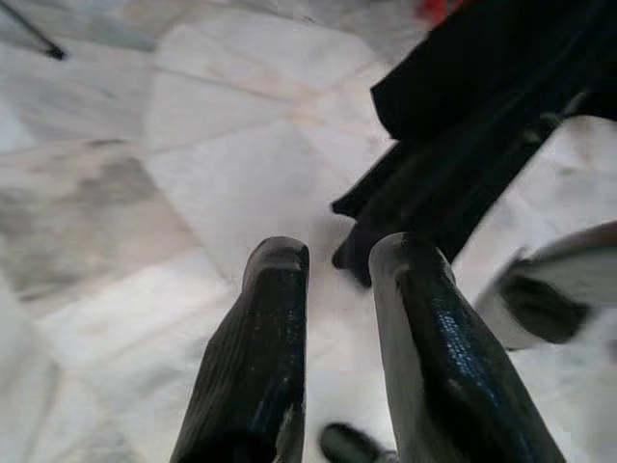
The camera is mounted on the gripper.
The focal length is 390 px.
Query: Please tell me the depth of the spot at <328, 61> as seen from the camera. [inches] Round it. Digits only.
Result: 37
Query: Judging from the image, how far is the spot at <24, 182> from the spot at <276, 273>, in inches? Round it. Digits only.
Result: 36
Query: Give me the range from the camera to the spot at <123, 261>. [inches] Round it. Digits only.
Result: 29
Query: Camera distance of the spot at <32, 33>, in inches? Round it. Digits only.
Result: 32
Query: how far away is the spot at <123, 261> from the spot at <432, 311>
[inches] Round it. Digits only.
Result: 30
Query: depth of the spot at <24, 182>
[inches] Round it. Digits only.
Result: 31
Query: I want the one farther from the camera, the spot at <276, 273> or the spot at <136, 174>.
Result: spot at <136, 174>
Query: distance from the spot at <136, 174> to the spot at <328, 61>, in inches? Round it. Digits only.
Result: 20
